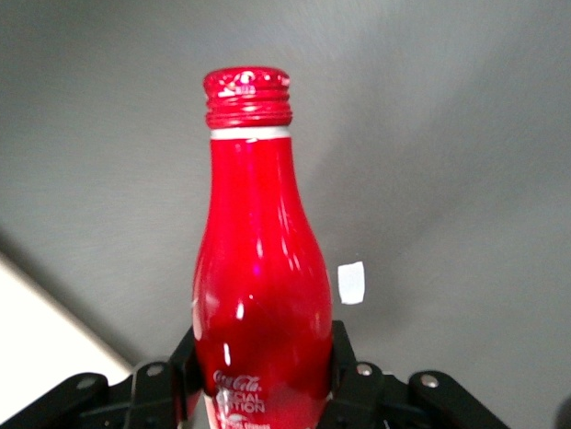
Q: what is distance of the spot at (334, 369) to the camera
A: 11.6 centimeters.
Q: The bottle @ (258, 261): more than 25 centimeters from the lens or not? True or false?
A: False.
Q: what is distance of the spot at (314, 99) to the camera
A: 22.4 centimeters.
Q: what depth is the spot at (134, 68) at
A: 22.0 centimeters.
Q: When you look at this photo, can you tell me which of the two, the spot at (236, 400) or the spot at (14, 135), is positioned farther away from the camera that took it?
A: The spot at (14, 135).
Q: Find the distance between the spot at (111, 74) and the camera.
A: 22.0 centimeters.
Q: Is the spot at (22, 41) in excess of 14 centimeters from the lens? True or false?
A: True.
Q: Q: distance between the spot at (14, 135) and the bottle @ (258, 261)?
A: 21.4 centimeters.
